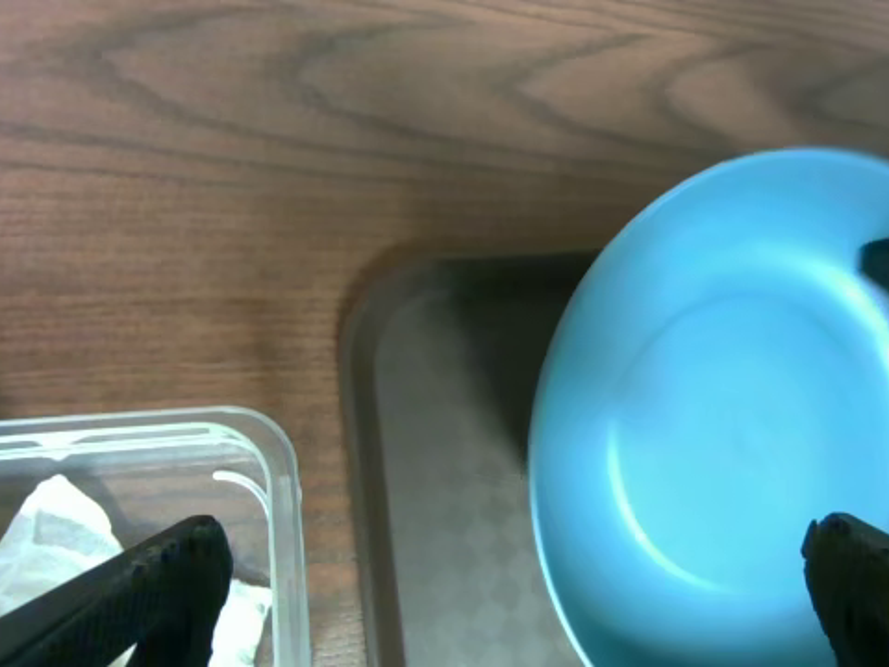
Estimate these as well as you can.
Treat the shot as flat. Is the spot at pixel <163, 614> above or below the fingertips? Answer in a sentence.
In the shot, the spot at pixel <163, 614> is below the fingertips.

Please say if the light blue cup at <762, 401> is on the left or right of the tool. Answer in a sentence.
Relative to the gripper, the light blue cup at <762, 401> is on the right.

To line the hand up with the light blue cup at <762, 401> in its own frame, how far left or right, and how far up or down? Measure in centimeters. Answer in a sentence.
The alignment correction needed for the light blue cup at <762, 401> in the gripper's own frame is 9.3cm to the right and 5.2cm down.

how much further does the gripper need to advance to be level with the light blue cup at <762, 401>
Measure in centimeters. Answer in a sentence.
The forward offset of the light blue cup at <762, 401> from the gripper's fingertips along the tool axis is 12.5cm.

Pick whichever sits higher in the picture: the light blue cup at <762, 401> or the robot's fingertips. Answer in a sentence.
The light blue cup at <762, 401> is higher in the picture.

